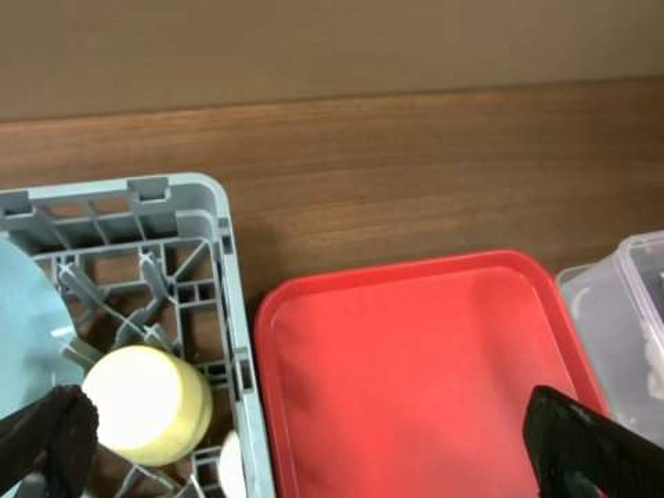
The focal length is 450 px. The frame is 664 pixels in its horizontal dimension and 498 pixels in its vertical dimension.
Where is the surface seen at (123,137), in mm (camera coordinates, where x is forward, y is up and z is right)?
(443, 113, -211)

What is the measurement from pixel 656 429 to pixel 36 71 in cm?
60.6

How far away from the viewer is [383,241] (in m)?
0.453

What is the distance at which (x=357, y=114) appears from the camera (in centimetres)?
51.1

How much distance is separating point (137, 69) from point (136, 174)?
3.84 inches

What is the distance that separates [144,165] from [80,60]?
105mm

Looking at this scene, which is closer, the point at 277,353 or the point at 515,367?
the point at 277,353

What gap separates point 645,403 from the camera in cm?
37.7

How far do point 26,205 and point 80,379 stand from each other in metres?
0.132

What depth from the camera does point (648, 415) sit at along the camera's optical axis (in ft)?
1.241

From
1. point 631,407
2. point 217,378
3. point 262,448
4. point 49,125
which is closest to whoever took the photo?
point 262,448

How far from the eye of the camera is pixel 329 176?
0.472 meters

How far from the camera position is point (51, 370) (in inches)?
12.11

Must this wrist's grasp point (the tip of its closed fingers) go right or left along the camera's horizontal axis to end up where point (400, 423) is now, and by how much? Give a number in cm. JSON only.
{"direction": "right", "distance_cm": 6.3}

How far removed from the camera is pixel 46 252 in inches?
14.55

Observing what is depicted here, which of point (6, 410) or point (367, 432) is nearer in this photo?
point (6, 410)

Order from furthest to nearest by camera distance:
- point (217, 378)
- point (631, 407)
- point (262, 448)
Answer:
point (631, 407), point (217, 378), point (262, 448)

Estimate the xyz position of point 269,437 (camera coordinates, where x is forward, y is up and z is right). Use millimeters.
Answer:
(351, -149, -50)

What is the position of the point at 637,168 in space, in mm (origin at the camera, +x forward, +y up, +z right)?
(562, 99, 372)

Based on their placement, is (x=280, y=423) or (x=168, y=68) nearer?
(x=280, y=423)

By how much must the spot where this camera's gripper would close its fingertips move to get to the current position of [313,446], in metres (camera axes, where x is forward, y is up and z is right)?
(0.267, -0.126, -0.010)

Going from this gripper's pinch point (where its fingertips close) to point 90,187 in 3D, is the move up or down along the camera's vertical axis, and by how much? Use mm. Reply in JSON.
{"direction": "up", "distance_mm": 78}

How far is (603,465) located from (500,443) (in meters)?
0.362

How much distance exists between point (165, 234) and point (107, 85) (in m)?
0.161

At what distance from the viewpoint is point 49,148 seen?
1.388ft

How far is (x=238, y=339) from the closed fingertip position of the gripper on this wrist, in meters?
0.202

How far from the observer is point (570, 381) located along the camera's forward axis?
0.427 meters
